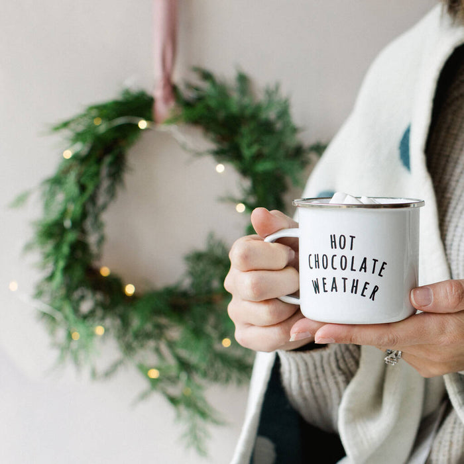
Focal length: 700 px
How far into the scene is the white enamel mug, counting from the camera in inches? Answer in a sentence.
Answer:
The white enamel mug sits about 17.2 in away.
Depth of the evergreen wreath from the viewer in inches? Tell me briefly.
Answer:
Maybe 32.0 in.
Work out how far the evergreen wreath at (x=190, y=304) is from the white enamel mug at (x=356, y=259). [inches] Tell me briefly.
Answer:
Best guess: 15.8 in.
